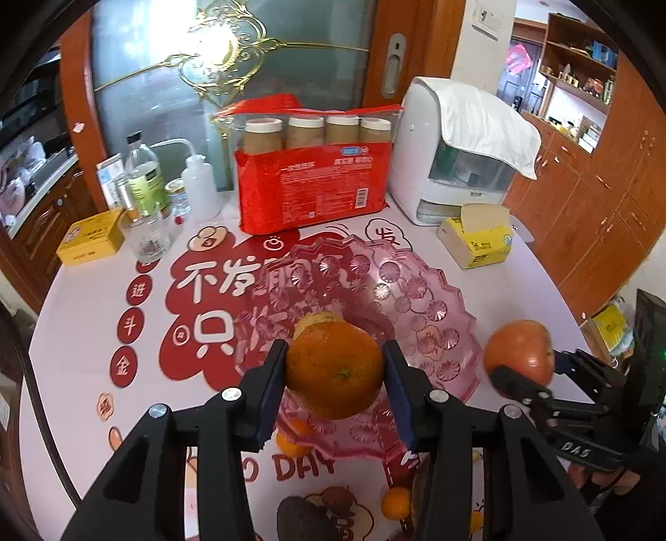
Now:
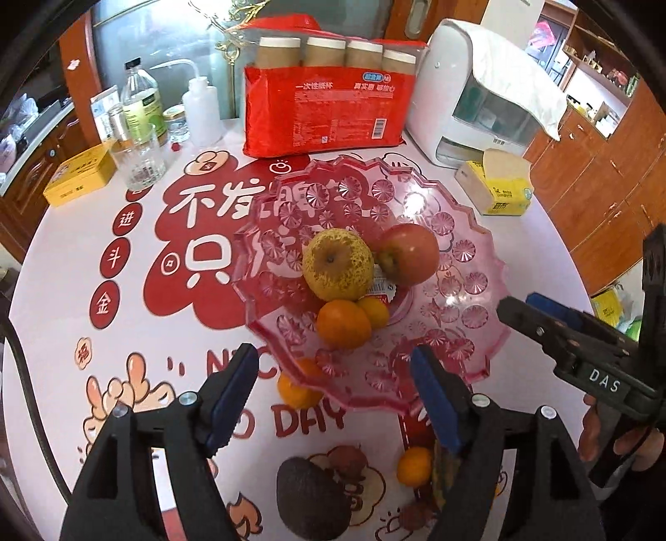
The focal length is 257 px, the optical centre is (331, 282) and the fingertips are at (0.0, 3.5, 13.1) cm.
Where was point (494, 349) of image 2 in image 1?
[465, 396]
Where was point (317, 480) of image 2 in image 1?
[310, 513]
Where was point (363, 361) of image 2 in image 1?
[347, 420]
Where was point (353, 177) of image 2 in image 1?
[332, 255]
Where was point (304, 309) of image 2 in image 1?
[295, 382]
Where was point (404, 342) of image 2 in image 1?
[385, 399]
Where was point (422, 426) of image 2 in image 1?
[404, 469]
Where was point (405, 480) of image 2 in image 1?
[389, 514]
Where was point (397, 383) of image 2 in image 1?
[378, 434]
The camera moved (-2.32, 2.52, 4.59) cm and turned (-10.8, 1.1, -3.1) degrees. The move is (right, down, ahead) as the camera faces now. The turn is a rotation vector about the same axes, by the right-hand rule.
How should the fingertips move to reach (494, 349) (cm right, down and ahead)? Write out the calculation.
Same point in image 1: (465, 396)
Lens distortion: too large to triangulate
Depth ≈ 19.2 cm
Right of the camera ≈ 14.7 cm
Down from the camera ≈ 6.0 cm
Offset = (right, down, depth) − fingertips = (14.7, 6.0, 19.2) − (0.0, 3.5, 13.1) = (14.7, 2.5, 6.1) cm
If I closed now, would that point be between the fingertips? no
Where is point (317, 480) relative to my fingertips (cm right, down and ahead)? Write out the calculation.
Same point in image 1: (310, 513)
Lens distortion: too large to triangulate
Depth ≈ 15.3 cm
Right of the camera ≈ -1.0 cm
Down from the camera ≈ 15.1 cm
Offset = (right, down, depth) − fingertips = (-1.0, 15.1, 15.3) − (0.0, 3.5, 13.1) = (-1.0, 11.6, 2.2) cm
If I closed now, would that point be between the fingertips? no
